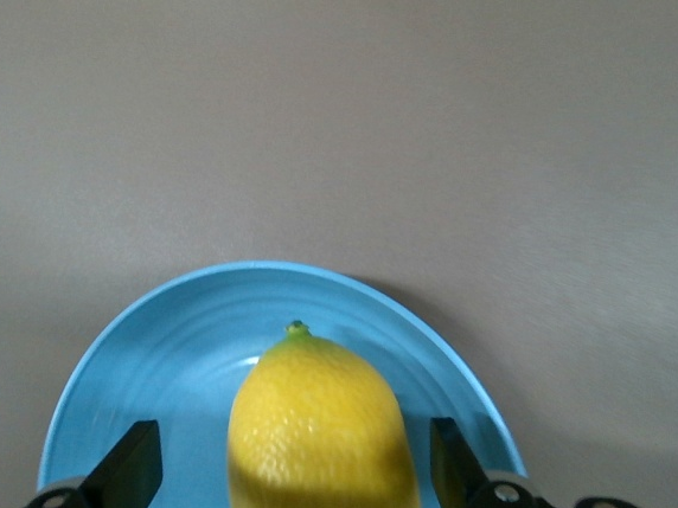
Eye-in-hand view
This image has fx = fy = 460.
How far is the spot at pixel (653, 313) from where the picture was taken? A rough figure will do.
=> That's 165 millimetres.
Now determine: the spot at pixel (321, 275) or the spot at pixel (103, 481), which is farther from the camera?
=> The spot at pixel (321, 275) is the more distant one.
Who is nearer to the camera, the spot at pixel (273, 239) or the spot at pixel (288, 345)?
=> The spot at pixel (288, 345) is closer.
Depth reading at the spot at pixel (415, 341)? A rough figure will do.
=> Looks like 165 millimetres.
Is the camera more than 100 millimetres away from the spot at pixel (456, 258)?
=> yes
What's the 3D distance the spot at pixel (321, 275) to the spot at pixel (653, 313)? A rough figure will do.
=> 119 millimetres
